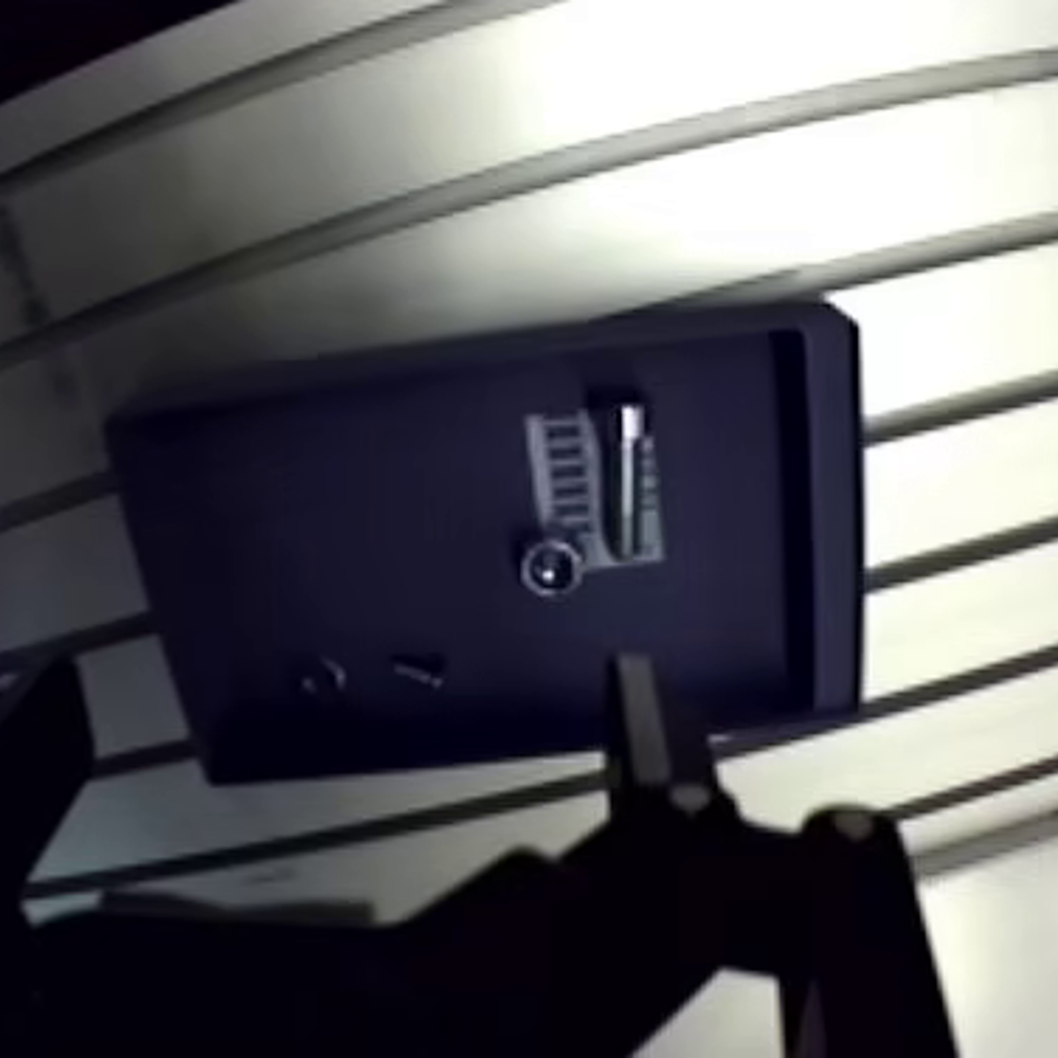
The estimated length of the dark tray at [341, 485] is 8.2 inches.
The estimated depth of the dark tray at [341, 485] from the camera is 12.5 inches.
